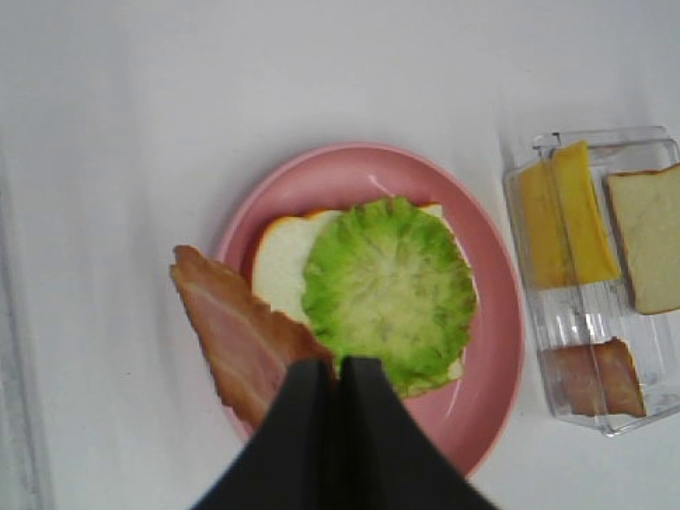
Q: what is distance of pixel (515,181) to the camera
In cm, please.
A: Depth: 49.2cm.
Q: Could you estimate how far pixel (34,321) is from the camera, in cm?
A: 33.6cm from the camera.
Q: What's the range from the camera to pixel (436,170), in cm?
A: The camera is 42.4cm from pixel (436,170).
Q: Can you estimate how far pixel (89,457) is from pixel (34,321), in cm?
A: Around 7.1cm, point to point.
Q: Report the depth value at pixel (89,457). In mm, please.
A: Looks like 340mm.
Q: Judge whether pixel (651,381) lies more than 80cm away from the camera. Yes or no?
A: No
